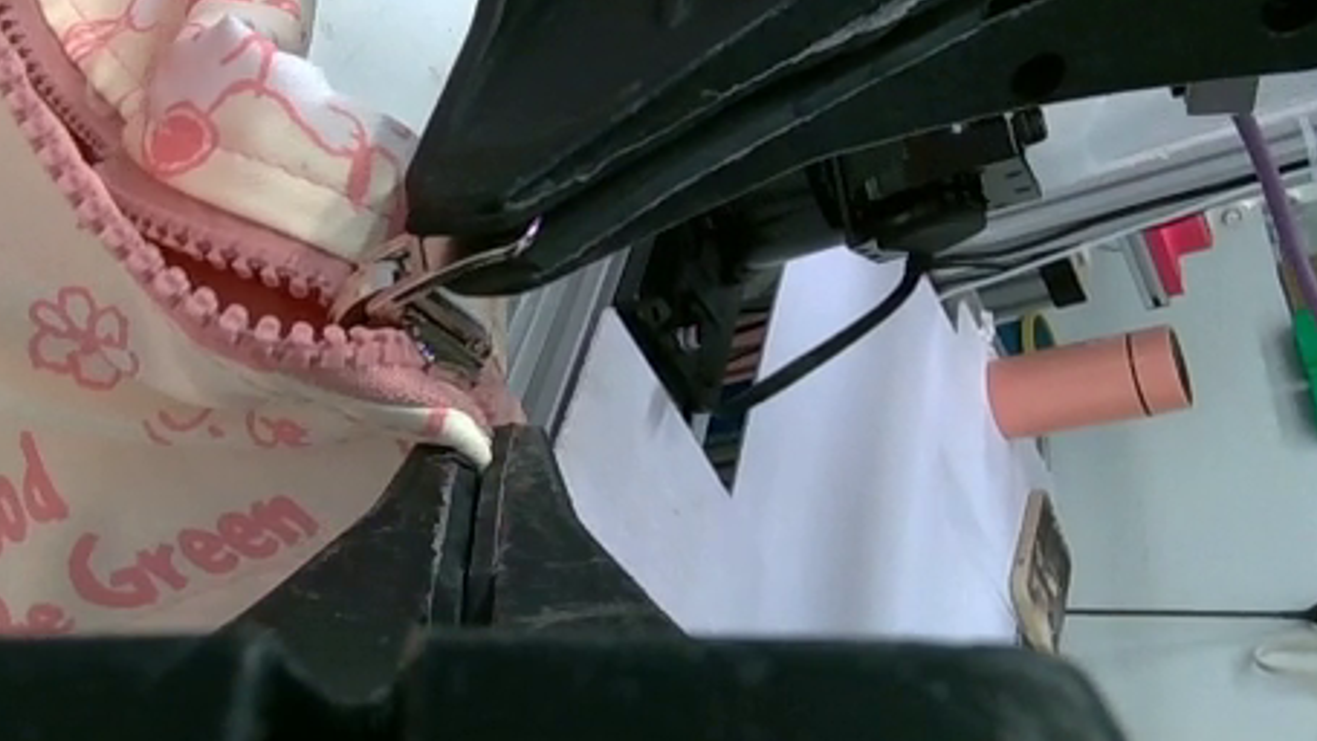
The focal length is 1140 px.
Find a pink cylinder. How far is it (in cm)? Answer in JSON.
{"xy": [1130, 374], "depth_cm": 81.8}
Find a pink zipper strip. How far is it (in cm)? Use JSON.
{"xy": [377, 366], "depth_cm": 13.7}
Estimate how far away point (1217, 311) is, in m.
2.572
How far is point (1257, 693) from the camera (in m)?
2.036
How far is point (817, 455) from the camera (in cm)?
58.3
